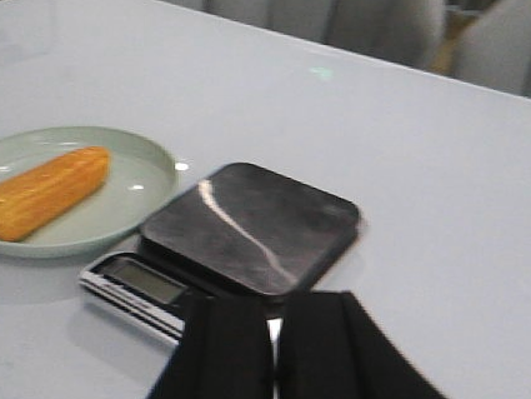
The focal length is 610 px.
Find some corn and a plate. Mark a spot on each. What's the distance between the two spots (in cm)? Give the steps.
Corn: pixel (29, 199), depth ≈ 48.3 cm
Plate: pixel (143, 174), depth ≈ 58.4 cm
Gap in the image plane ≈ 7.2 cm
Depth gap = 58.4 - 48.3 = 10.1 cm
Straight-line distance = sqrt(gap in the image plane^2 + depth gap^2) = sqrt(7.2^2 + 10.1^2) = 12.4 cm
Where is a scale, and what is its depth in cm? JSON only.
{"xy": [251, 230], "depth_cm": 46.9}
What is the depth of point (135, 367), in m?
0.400
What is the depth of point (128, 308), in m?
0.411
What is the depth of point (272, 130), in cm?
70.8
